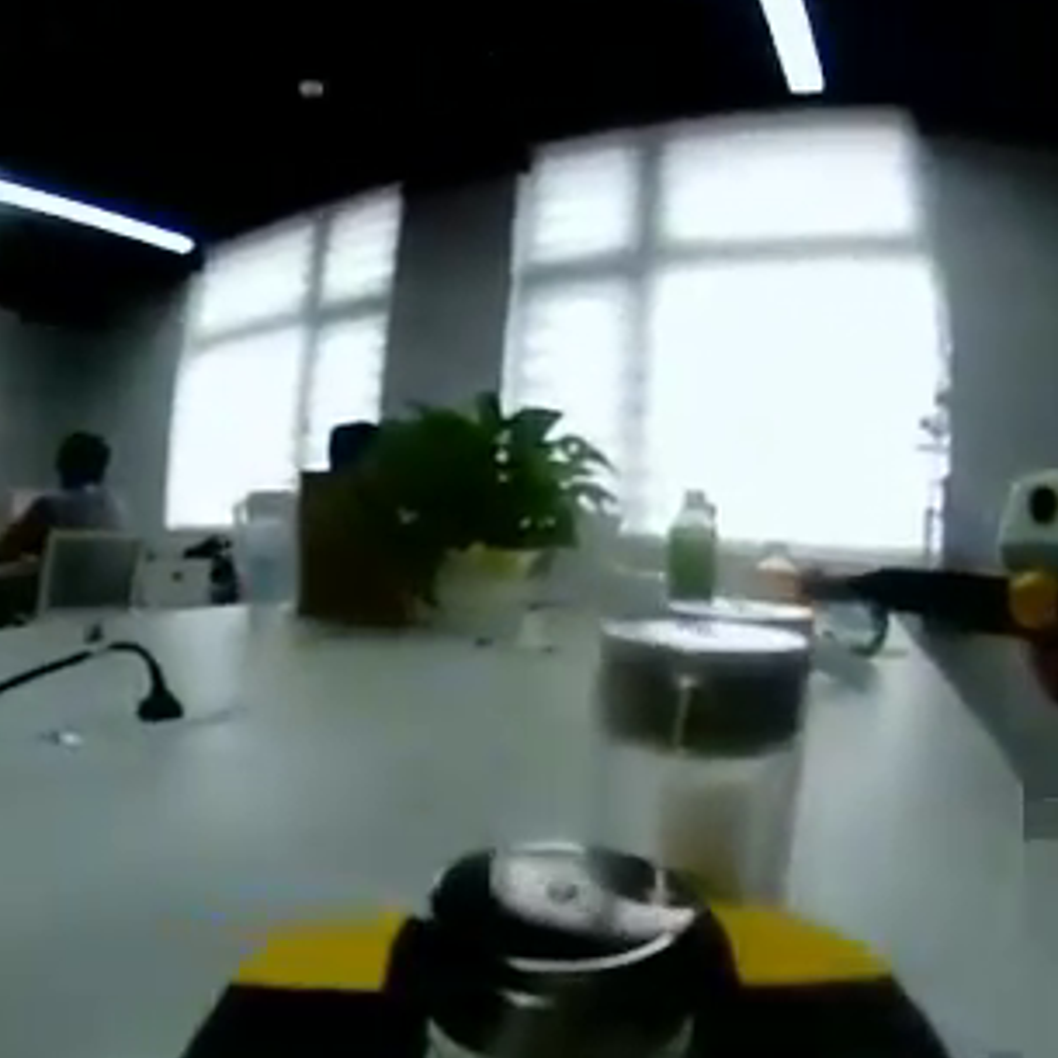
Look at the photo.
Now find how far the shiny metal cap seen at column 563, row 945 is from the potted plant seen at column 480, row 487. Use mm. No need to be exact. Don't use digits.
Nine hundred ninety-seven millimetres.

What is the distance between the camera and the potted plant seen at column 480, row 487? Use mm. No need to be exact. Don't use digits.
One thousand sixty-seven millimetres.

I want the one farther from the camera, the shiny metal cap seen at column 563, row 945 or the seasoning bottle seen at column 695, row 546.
The seasoning bottle.

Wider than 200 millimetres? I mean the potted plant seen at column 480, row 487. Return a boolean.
True

